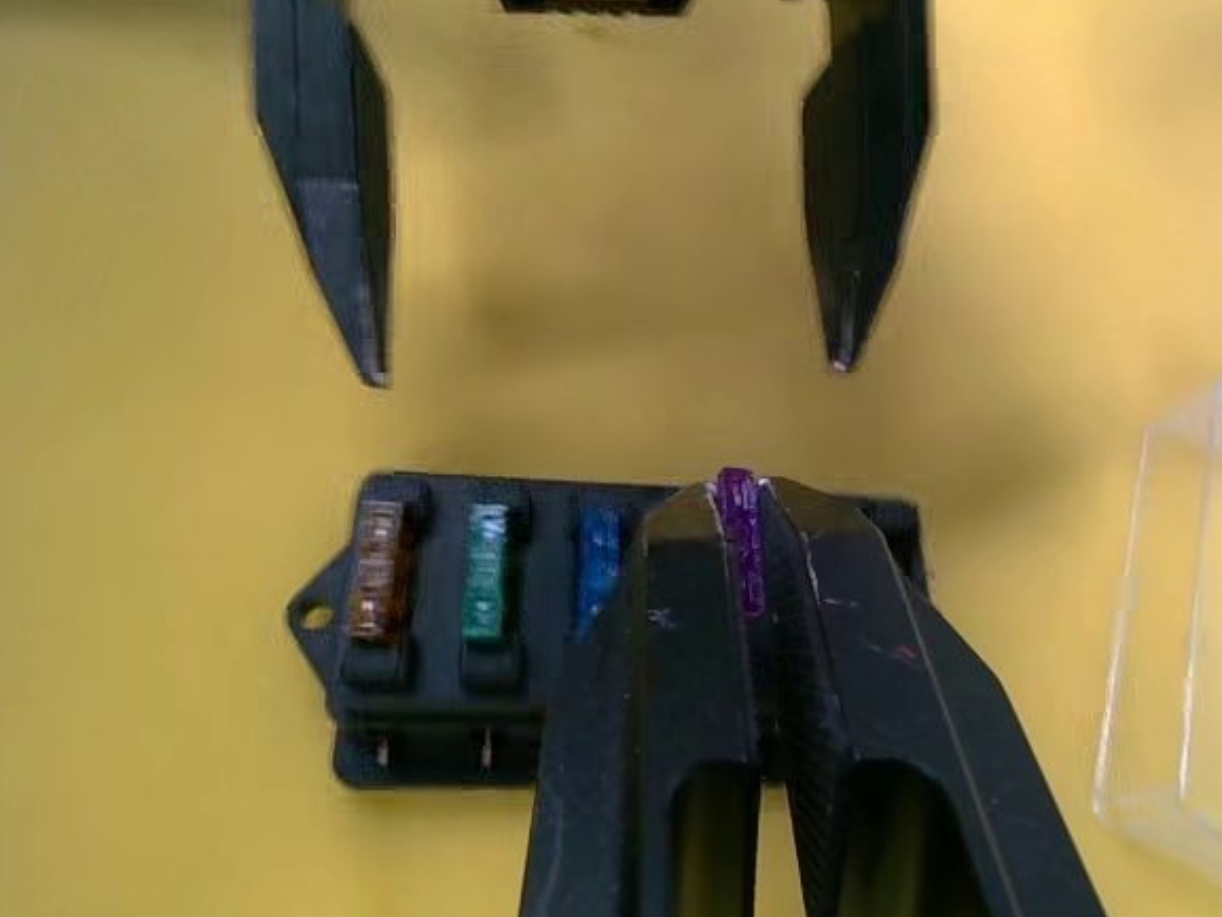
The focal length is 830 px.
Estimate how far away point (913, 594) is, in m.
0.07
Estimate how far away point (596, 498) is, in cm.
13.4
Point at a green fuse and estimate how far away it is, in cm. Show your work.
Position in the image: (488, 524)
Opposite edges: (483, 641), (486, 505)
Size in the image = √((486 - 483)² + (641 - 505)²) = 136 px
True size ≈ 2.0 cm
Depth = focal length × true size / size in the image = 830 × 2.0 / 136 = 12.2 cm
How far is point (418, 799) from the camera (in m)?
0.14
